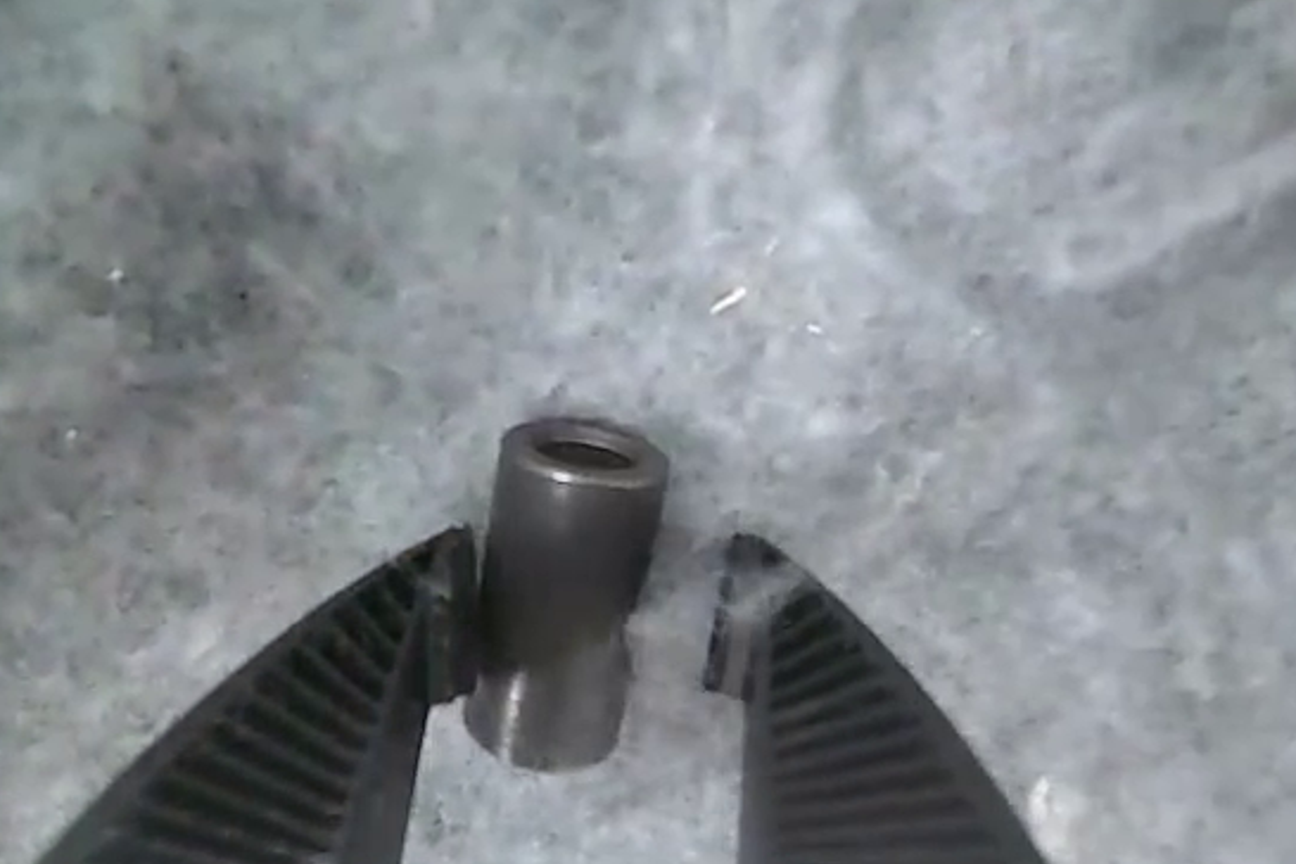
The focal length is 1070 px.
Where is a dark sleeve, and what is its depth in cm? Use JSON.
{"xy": [566, 525], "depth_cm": 11.0}
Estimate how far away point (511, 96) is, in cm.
11.6
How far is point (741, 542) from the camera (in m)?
0.127
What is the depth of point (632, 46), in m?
0.114
